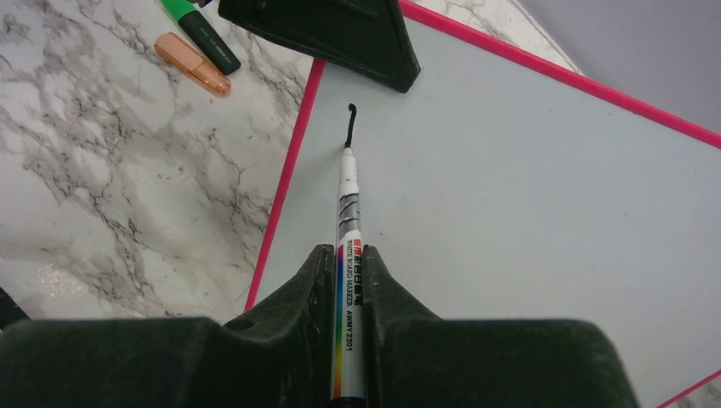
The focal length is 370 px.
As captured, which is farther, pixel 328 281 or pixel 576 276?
pixel 576 276

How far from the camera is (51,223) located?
12.66 inches

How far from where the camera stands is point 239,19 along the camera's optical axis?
5.51 inches

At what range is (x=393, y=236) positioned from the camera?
23.7cm

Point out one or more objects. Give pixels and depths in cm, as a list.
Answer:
- silver marker (347, 196): 16.6 cm

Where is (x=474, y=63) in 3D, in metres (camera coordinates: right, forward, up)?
(0.053, 0.174, 0.068)

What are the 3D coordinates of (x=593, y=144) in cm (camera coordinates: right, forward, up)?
(12.6, 19.9, 3.4)

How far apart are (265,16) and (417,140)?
9.5cm

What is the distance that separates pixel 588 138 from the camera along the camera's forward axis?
0.647ft

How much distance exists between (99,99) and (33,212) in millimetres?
122

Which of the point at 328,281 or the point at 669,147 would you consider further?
the point at 669,147

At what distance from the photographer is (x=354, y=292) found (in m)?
0.126

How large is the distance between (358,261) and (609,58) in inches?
24.07

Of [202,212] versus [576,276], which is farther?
[202,212]

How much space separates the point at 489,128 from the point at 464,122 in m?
0.014

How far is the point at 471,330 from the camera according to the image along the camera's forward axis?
0.107 ft

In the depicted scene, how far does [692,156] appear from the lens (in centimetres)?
20.4

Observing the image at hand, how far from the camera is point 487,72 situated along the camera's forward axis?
0.579 ft
